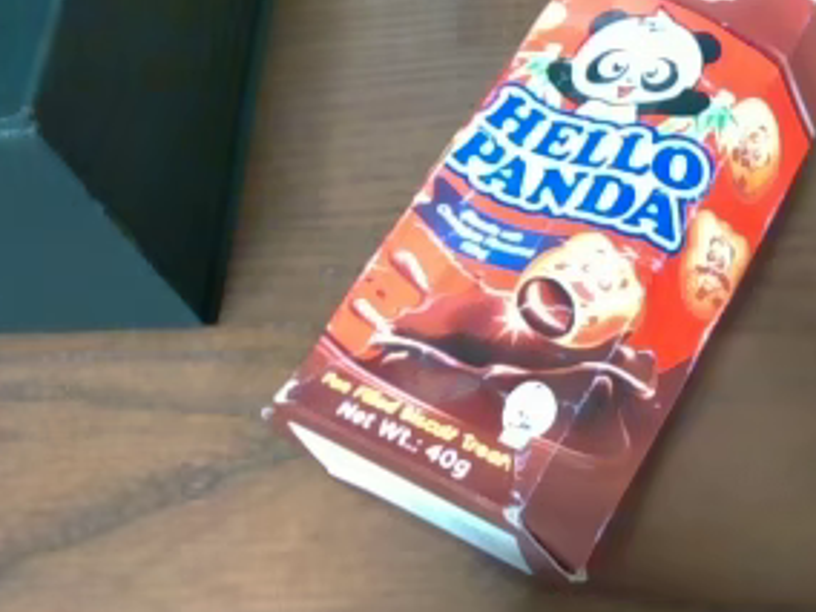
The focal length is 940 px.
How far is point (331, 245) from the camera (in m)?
0.244
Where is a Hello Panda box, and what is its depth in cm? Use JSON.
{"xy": [481, 392], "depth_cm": 17.8}
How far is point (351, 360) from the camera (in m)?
0.185
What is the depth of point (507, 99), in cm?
20.8
